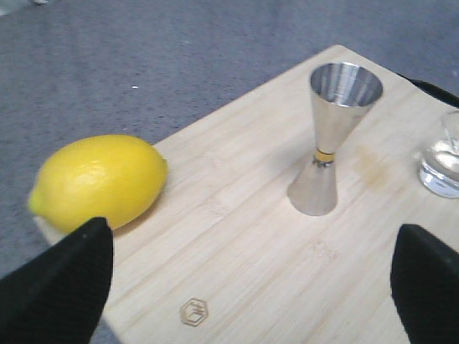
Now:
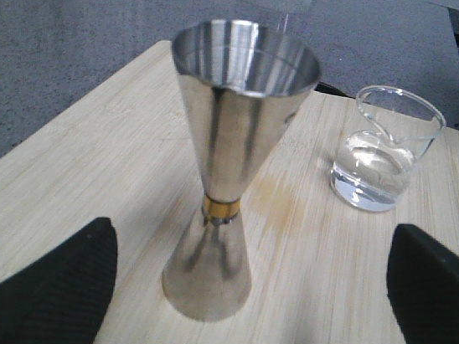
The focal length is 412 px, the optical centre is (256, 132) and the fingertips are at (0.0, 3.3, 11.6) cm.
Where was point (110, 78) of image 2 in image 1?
[294, 68]
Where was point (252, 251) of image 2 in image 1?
[343, 190]
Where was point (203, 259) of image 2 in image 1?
[309, 180]
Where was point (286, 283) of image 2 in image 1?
[357, 212]
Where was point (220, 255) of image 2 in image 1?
[318, 181]
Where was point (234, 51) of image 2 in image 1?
[342, 78]
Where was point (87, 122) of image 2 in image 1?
[273, 94]
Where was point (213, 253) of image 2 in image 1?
[314, 179]
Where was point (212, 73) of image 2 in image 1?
[329, 89]
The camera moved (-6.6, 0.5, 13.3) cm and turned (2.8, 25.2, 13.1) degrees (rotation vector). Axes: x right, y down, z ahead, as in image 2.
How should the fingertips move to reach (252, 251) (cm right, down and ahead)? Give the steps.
In image 1: (343, 190)
Lens distortion: small
Without the rotation = (343, 190) rotated by (-2.8, -25.2, -13.1) degrees = (174, 210)
Parallax in x = 174 − 252 = -78 px
Pixels from centre = 174 − 256 = -82 px
Depth = (focal length × move right − pixels from centre × move ahead) ÷ parallax = (412 × (-6.6) − (-82) × 13.3) ÷ (-78) = (-2719.2 − (-1090.6)) ÷ (-78) = -1628.6 ÷ (-78) = 20.9 cm
Right of the camera = (x − centre x) × depth ÷ focal length = (252 − 256) × 20.9 ÷ 412 = -0.2 cm
Down from the camera = (y − centre y) × depth ÷ focal length = (251 − 132) × 20.9 ÷ 412 = 6.0 cm
From the fingertips = (right, down, depth) − fingertips = (-0.2, 6.0, 20.9) − (0.0, 3.3, 11.6) = (-0.2, 2.7, 9.3) cm
If I closed now, would that point be between the fingertips? no
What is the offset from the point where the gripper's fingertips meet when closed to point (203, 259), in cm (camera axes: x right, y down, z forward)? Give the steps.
In image 1: (309, 180)
Lens distortion: small
Without the rotation = (309, 180) rotated by (-2.8, -25.2, -13.1) degrees = (137, 210)
Parallax in x = 137 − 203 = -66 px
Pixels from centre = 137 − 256 = -119 px
Depth = (focal length × move right − pixels from centre × move ahead) ÷ parallax = (412 × (-6.6) − (-119) × 13.3) ÷ (-66) = (-2719.2 − (-1582.7)) ÷ (-66) = -1136.5 ÷ (-66) = 17.2 cm
Right of the camera = (x − centre x) × depth ÷ focal length = (203 − 256) × 17.2 ÷ 412 = -2.2 cm
Down from the camera = (y − centre y) × depth ÷ focal length = (259 − 132) × 17.2 ÷ 412 = 5.3 cm
From the fingertips = (right, down, depth) − fingertips = (-2.2, 5.3, 17.2) − (0.0, 3.3, 11.6) = (-2.2, 2.0, 5.6) cm
If I closed now, would that point be between the fingertips? no
